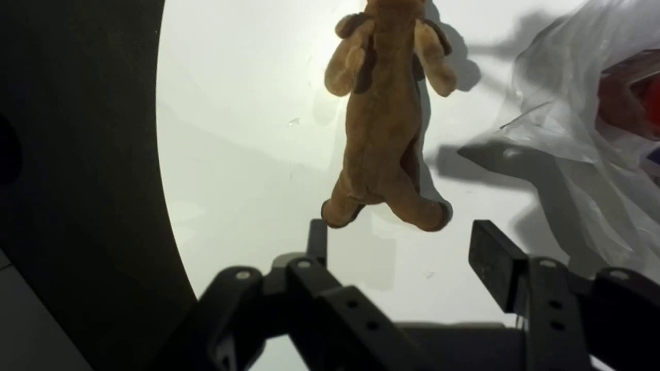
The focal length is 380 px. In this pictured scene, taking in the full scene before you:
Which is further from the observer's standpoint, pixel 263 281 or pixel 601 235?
pixel 601 235

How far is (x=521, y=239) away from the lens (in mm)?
348

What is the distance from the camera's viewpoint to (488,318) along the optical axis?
38.5 centimetres

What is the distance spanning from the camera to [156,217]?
4.756ft

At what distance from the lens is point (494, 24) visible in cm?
29.9

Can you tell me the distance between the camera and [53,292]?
5.791ft

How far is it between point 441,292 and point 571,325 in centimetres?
31.8

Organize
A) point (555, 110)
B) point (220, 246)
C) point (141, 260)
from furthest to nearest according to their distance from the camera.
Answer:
point (141, 260)
point (220, 246)
point (555, 110)

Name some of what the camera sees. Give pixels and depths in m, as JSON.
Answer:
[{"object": "bag", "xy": [588, 149], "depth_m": 0.242}, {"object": "plush moose", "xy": [378, 129], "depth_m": 0.279}]

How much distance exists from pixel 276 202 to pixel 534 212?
0.825ft

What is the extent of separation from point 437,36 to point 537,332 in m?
0.22

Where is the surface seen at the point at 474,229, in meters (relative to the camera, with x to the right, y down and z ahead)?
(0.062, 0.018, 0.164)

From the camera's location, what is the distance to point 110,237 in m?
1.55

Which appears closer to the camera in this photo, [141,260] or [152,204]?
[152,204]

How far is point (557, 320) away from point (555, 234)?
11.40 inches

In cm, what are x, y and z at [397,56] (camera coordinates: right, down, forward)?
(4.8, -9.6, 27.6)

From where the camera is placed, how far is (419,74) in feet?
1.07

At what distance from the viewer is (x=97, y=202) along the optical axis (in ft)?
4.93
